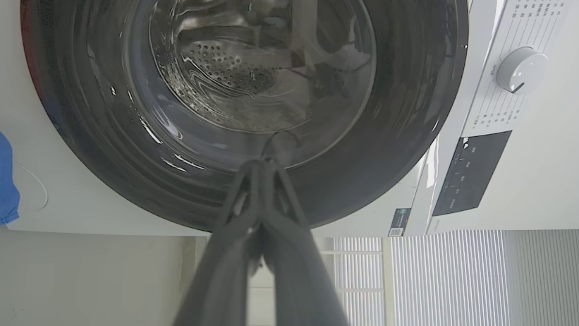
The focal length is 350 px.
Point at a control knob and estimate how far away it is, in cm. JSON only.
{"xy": [520, 70], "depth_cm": 41.6}
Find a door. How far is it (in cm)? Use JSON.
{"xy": [73, 63], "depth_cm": 38.4}
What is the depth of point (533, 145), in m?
0.51
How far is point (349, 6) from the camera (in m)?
0.39
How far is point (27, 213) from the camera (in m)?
0.58
